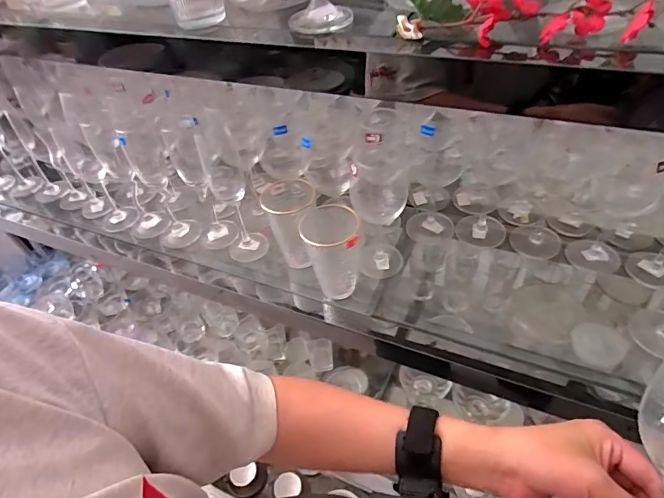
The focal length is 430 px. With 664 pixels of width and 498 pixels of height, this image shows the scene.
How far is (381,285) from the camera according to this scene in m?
0.67

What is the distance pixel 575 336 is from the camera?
66.3 centimetres

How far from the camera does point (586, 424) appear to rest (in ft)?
1.06

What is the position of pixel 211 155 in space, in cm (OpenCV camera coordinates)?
(-20.2, -15.7, 71.9)

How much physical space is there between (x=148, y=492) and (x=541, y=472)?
0.26 meters

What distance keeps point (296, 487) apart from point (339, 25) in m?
1.16

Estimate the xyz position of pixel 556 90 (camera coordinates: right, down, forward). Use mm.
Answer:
(419, -296, 802)

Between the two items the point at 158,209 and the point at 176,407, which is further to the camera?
the point at 158,209

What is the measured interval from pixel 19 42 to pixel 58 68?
186 millimetres

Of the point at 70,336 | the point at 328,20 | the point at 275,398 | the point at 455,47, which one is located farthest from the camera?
the point at 328,20

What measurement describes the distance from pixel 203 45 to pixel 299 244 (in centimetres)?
30.2

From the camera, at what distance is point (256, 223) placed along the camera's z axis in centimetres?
77.4

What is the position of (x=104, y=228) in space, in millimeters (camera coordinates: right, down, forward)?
(-434, -40, 819)

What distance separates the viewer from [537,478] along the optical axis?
0.993 feet

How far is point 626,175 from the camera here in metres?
0.59

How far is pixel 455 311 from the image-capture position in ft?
3.28

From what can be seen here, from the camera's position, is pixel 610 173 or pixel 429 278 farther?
pixel 429 278

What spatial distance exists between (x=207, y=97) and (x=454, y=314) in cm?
71.2

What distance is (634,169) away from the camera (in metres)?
0.58

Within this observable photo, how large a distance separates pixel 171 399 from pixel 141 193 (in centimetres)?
66.9

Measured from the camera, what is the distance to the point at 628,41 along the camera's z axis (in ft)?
1.21

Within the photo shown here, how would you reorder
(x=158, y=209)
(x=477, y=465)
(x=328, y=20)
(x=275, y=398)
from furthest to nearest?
(x=158, y=209) → (x=328, y=20) → (x=275, y=398) → (x=477, y=465)

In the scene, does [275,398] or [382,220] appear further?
[382,220]
